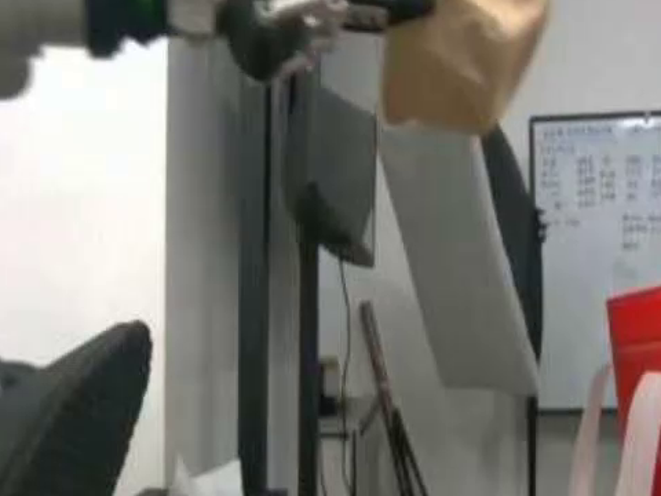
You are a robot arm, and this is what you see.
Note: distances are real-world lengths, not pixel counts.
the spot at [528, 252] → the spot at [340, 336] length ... 136.9 cm
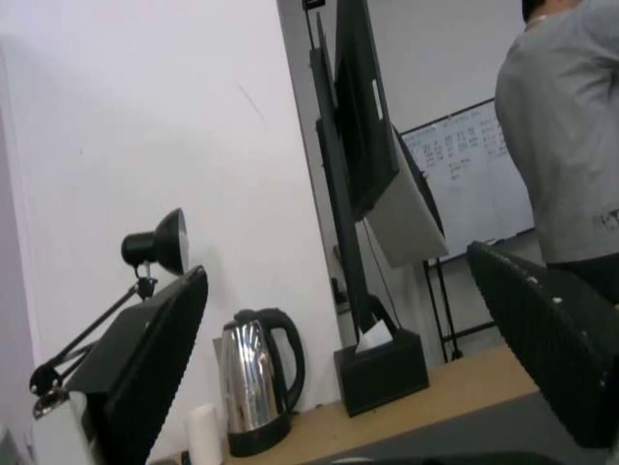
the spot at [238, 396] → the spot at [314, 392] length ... 22.5 cm
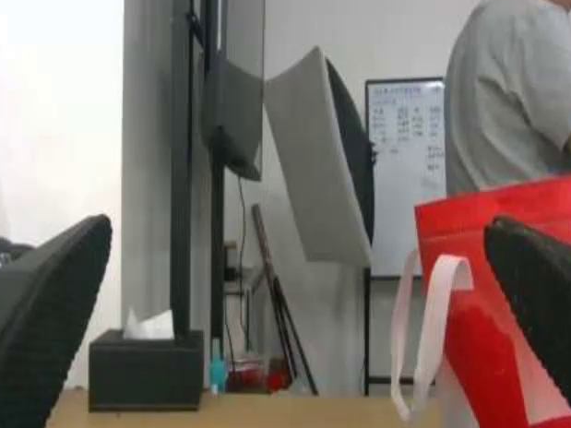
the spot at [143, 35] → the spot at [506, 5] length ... 88.9 cm
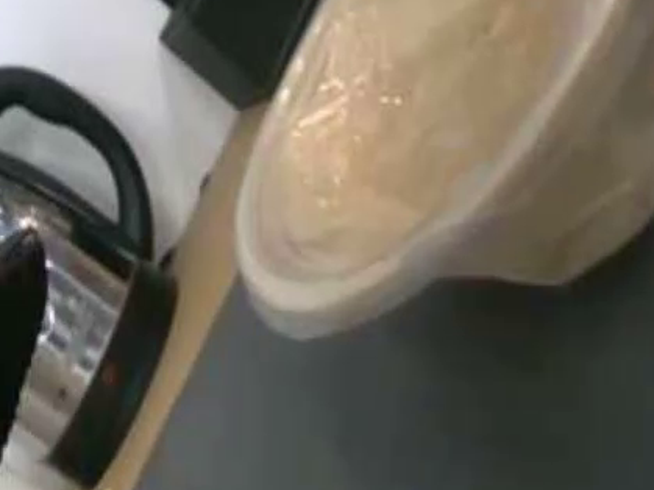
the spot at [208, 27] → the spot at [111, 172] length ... 12.8 cm
